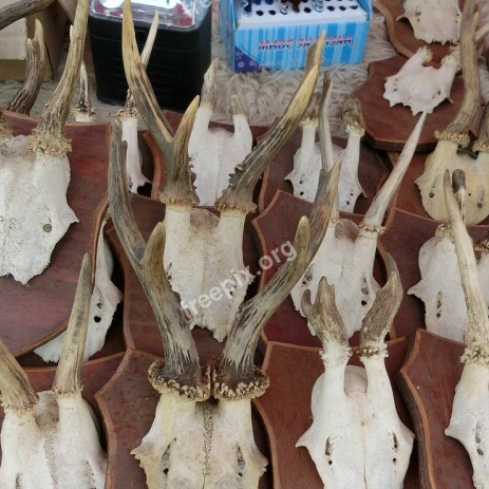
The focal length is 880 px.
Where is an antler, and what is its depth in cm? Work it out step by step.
Pixel: (153, 284)
Edge pixels: (113, 121), (193, 398)
Size in pixels = √((193 - 113)² + (398 - 121)²) = 288 px
Physical size ≈ 18.0 cm
Depth = focal length × physical size / size in pixels = 880 × 18.0 / 288 = 55.0 cm
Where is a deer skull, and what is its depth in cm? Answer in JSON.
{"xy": [210, 395], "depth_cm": 60.1}
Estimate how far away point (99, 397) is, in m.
0.615
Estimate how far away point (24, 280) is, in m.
0.649
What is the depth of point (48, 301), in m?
0.649
